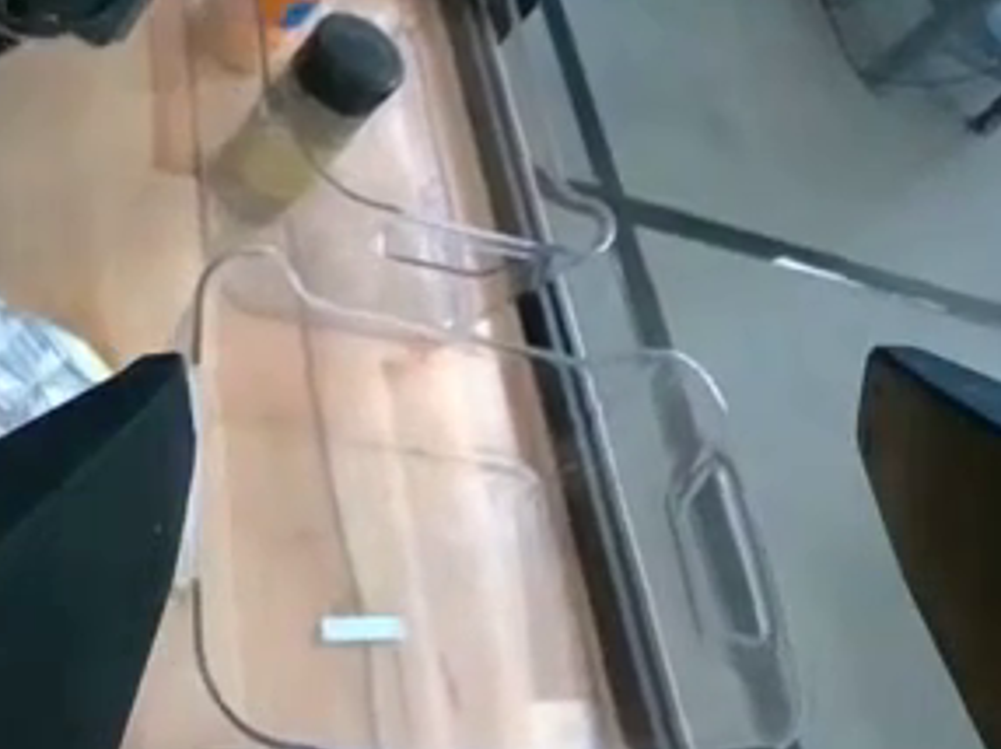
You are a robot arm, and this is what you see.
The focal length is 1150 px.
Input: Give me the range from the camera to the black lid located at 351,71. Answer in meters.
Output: 0.491
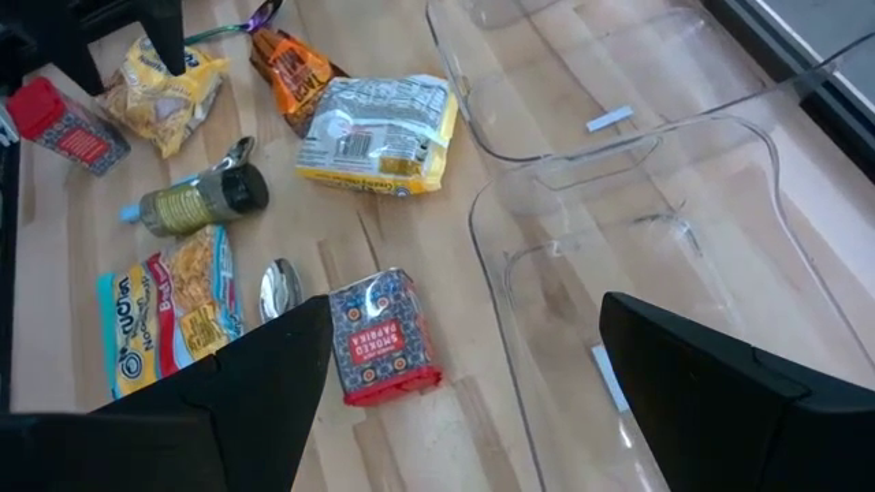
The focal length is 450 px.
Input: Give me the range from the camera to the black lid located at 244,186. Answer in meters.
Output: 0.389
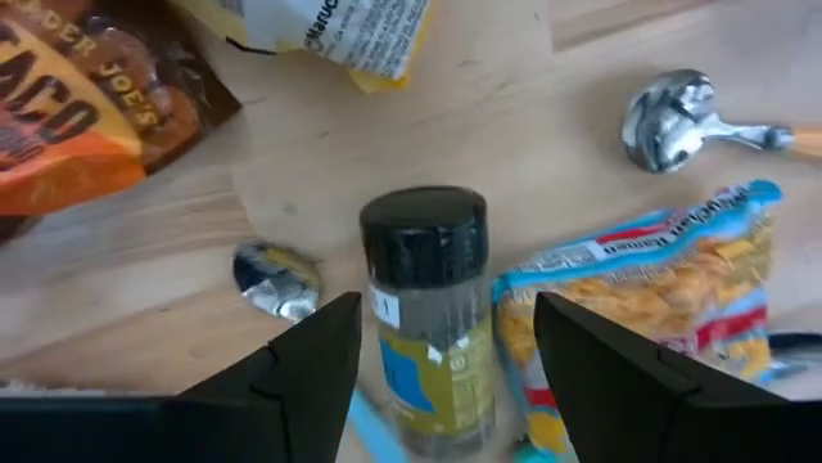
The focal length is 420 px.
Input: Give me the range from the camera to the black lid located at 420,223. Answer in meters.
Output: 0.133
